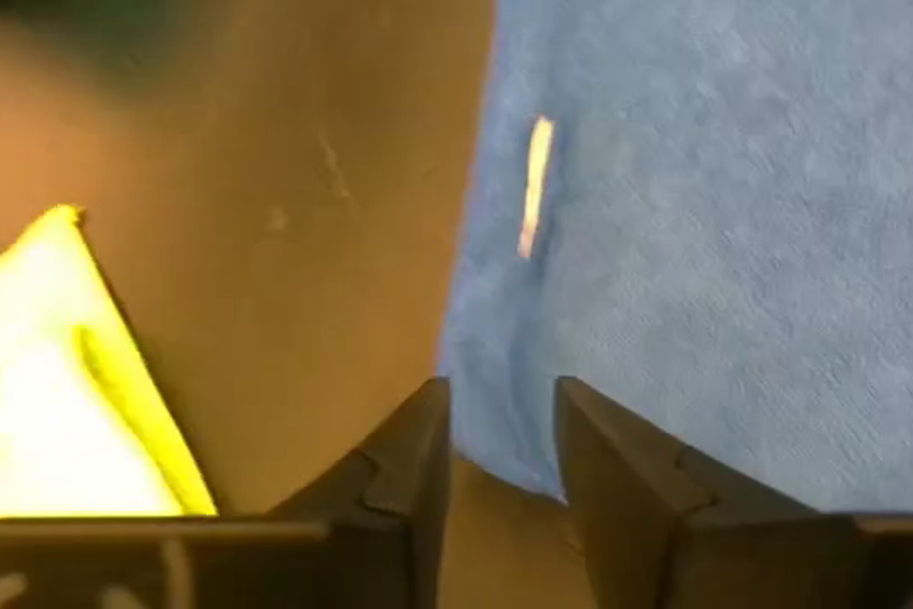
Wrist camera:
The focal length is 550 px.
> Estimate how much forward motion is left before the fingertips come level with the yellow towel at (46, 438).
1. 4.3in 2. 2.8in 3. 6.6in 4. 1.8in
4. 1.8in
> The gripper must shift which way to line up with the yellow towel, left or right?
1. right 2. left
2. left
